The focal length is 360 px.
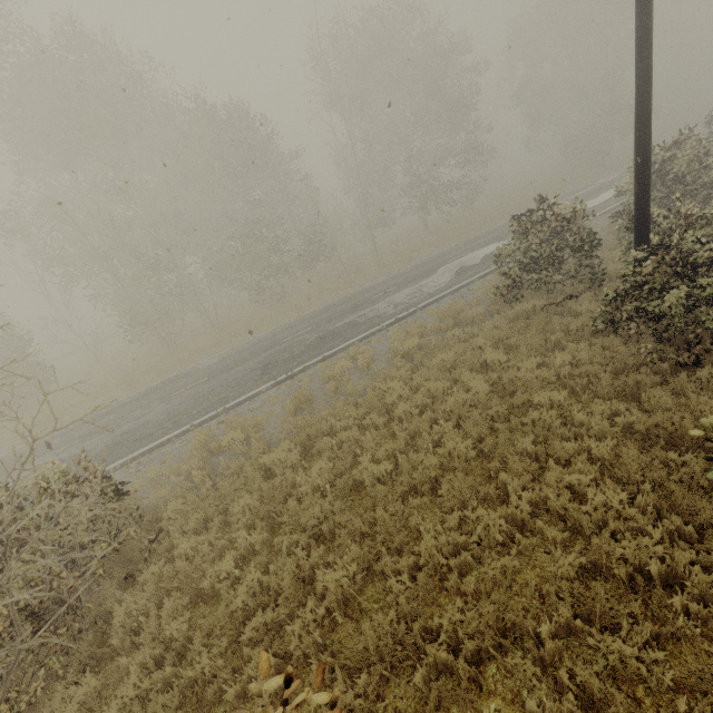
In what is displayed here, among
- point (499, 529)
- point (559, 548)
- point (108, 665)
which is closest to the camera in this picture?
point (559, 548)

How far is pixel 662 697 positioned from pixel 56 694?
23.1ft

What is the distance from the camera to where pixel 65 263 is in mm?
22875

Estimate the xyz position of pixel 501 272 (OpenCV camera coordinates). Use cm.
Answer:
(455, -263, 1116)

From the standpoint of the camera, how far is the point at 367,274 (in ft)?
80.0

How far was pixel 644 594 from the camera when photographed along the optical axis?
13.3ft

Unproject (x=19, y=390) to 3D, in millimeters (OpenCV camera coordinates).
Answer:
(-19231, 1939, 20344)

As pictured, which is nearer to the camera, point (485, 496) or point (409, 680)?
point (409, 680)

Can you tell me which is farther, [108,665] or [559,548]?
[108,665]

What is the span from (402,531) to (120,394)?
17668 millimetres

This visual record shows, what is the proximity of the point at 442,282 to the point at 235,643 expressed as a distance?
48.3 ft

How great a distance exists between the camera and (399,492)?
6.32 metres

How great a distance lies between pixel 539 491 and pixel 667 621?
182 cm

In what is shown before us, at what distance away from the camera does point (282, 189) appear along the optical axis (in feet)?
85.1

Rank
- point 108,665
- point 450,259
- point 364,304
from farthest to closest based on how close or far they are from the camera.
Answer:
point 450,259
point 364,304
point 108,665

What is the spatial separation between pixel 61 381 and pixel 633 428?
30.9 meters

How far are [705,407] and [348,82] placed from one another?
28.2m

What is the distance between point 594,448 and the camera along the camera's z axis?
18.7 ft

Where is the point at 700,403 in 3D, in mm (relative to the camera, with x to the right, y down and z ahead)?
(5675, 782, 5887)

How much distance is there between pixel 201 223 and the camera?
22.0m

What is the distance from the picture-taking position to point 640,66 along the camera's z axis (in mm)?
6387

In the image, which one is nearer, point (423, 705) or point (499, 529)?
point (423, 705)

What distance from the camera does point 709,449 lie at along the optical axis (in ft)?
16.5
